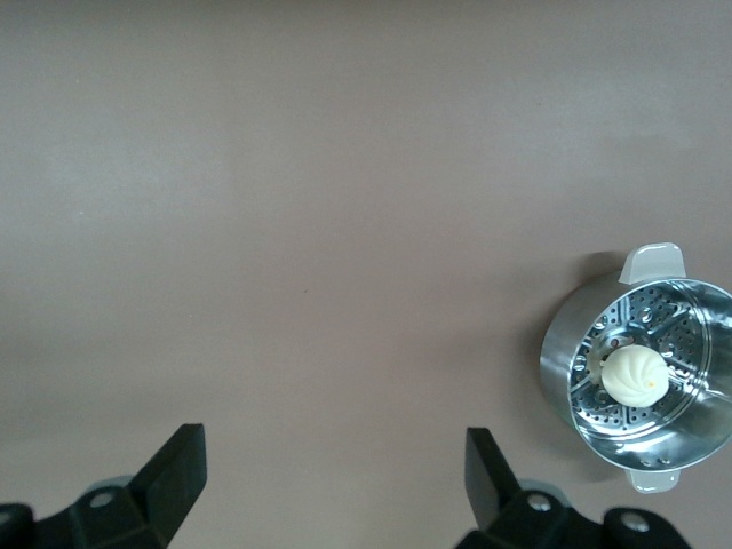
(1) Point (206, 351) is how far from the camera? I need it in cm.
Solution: It's roughly 55.6 centimeters from the lens.
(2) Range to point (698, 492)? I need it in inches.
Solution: Close to 25.0 inches.
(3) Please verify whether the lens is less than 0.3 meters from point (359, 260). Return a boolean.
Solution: false
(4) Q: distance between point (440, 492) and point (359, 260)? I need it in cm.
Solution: 34.2 centimeters or so.
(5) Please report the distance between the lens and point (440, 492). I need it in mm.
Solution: Somewhere near 607 millimeters.
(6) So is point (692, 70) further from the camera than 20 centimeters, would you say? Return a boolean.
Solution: true
